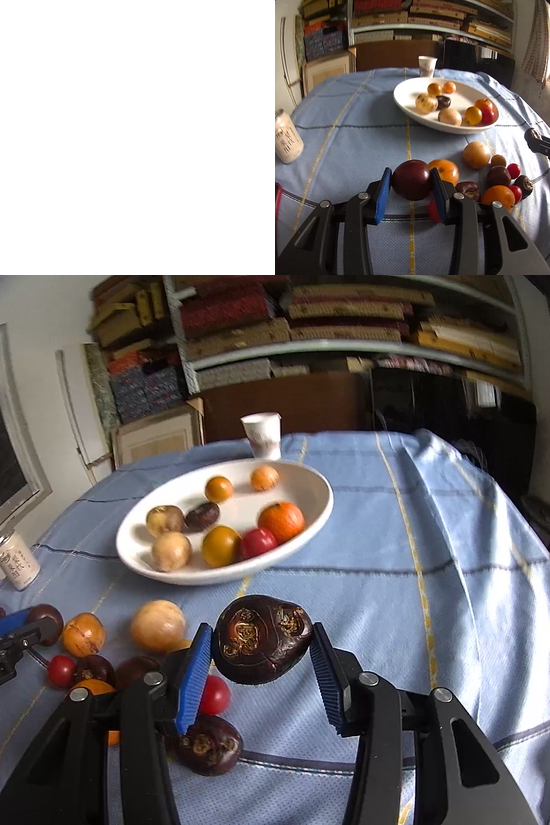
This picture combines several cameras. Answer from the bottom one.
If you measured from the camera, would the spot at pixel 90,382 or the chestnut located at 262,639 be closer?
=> the chestnut located at 262,639
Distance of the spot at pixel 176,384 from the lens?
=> 122.0 cm
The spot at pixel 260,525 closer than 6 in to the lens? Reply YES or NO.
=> NO
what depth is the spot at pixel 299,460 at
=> 46.9 cm
